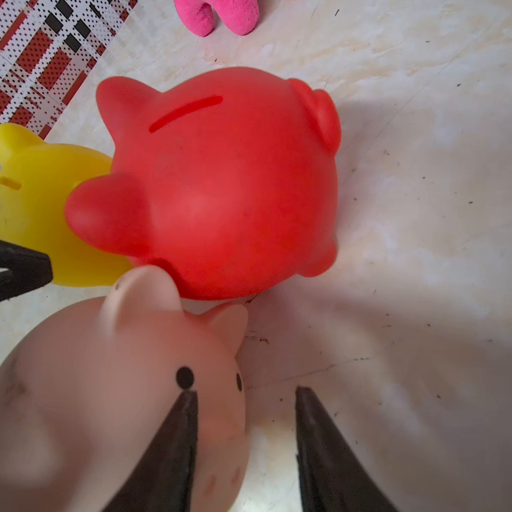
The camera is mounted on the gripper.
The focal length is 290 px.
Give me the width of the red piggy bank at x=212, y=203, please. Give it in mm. 100
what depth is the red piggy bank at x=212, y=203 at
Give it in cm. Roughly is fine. 11
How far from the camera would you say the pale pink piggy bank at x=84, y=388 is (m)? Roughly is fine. 0.09
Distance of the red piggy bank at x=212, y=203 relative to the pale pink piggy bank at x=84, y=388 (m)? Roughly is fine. 0.07
